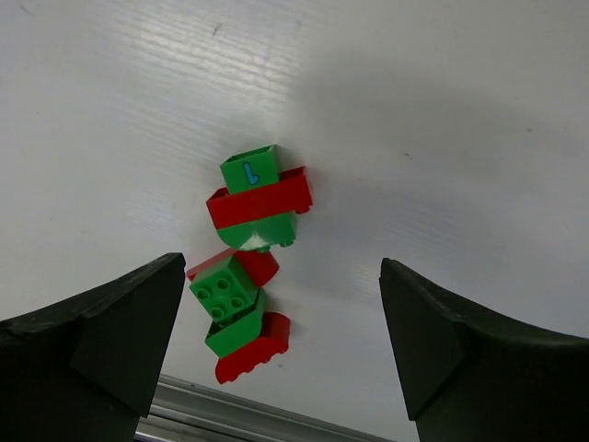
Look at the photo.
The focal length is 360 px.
(1) If the lego @ (x=227, y=335) were removed, would the number of items to the left of the gripper, from the camera's view, go down? Return JSON.
Solution: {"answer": "yes"}
(2) If the gripper sweeps from the far right of the camera view to the far left, does it pass the lego @ (x=227, y=335) after or before passing its current position? Return JSON.
Solution: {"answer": "after"}
